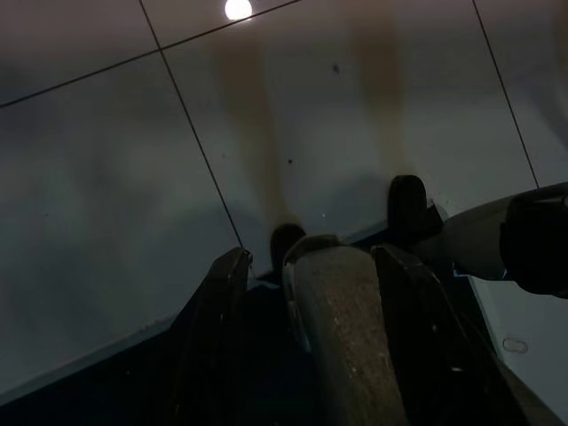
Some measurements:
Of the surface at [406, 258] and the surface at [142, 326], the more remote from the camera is the surface at [142, 326].
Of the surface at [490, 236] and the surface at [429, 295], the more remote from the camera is the surface at [490, 236].
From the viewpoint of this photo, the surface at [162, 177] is 0.60 metres away.
